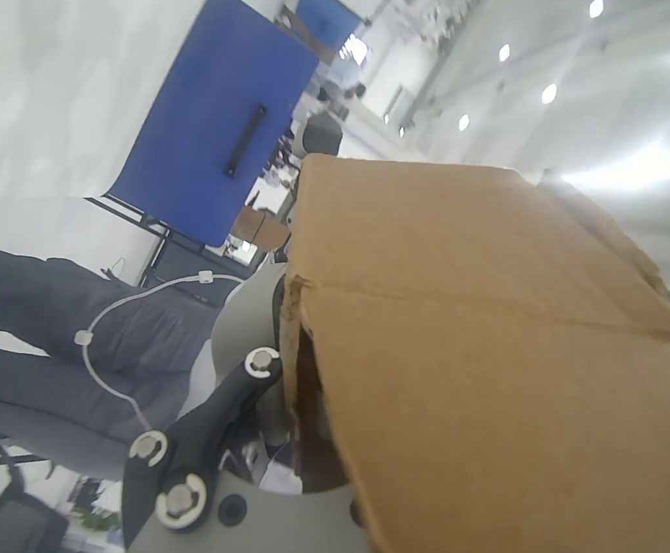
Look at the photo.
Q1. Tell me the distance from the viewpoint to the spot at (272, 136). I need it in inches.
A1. Roughly 22.8 inches

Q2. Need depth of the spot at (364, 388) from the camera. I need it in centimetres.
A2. Roughly 6.4 centimetres

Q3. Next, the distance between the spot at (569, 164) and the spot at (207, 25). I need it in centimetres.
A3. Roughly 494.6 centimetres

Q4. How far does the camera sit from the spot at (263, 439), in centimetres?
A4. Roughly 8.4 centimetres

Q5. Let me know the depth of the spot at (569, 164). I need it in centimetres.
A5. Roughly 414.7 centimetres

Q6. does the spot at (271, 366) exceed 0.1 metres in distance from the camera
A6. No

